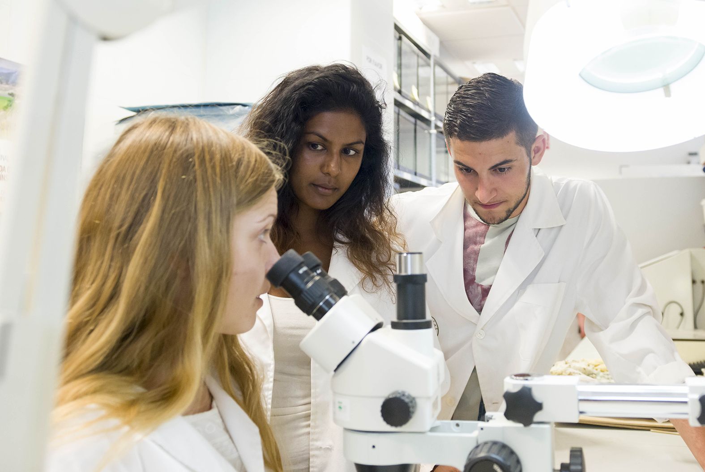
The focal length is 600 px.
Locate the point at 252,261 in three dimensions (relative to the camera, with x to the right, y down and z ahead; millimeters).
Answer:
(-140, 35, 838)

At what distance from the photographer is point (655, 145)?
73cm

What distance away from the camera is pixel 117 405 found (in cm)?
70

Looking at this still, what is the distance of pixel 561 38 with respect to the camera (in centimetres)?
65

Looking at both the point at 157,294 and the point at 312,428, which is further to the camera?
the point at 312,428

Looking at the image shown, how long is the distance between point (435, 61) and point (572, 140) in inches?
127

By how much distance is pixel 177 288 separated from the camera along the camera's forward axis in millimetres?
798

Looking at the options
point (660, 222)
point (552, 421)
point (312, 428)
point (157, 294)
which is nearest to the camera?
point (552, 421)

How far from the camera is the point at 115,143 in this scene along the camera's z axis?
0.86 m

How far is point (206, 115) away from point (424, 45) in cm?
224

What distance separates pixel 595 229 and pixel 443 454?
106cm

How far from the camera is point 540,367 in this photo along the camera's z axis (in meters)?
1.51

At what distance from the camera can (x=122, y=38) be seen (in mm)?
313

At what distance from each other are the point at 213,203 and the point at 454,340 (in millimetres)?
905

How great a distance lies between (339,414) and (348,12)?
195 cm

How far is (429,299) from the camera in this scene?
1546 millimetres

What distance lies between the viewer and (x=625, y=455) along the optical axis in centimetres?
136

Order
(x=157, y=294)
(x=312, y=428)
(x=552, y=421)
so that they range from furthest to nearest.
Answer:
(x=312, y=428)
(x=157, y=294)
(x=552, y=421)

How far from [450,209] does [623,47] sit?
1021mm

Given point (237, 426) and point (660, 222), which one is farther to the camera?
point (660, 222)

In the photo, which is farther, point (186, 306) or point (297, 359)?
point (297, 359)

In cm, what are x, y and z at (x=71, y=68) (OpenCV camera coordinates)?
(-13, -8, 28)

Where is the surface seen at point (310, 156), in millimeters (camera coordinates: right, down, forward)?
(-93, -177, 1335)
